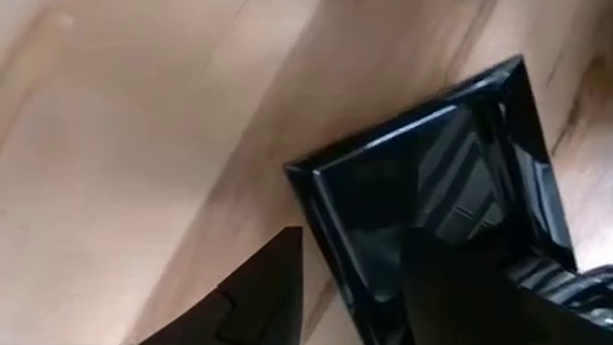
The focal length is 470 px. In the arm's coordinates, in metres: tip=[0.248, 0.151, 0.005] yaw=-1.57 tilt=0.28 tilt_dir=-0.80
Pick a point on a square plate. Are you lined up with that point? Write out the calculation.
Square plate: pixel (436, 192)
Going straight down, the gripper lands at: (356, 242)
Offset right in the image ≈ 0.020 m
Offset up in the image ≈ 0.010 m
Image right, in the arm's axes = (cos(yaw), sin(yaw)) = (cos(-1.57), sin(-1.57)) = (0.001, -1.000)
Image up, in the arm's axes = (-sin(yaw), cos(yaw)) = (1.000, 0.001)
Move = offset right · image right + offset up · image up = 0.020 · (0.001, -1.000) + 0.010 · (1.000, 0.001) = (0.010, -0.020) m
Target = tip + move = (0.248, 0.151) + (0.010, -0.020) = (0.258, 0.131) m
Length of the move = √(0.010² + (-0.020)²) = 0.022 m
Lined up (within 0.02 m)? 0.022 ≥ 0.02, so no
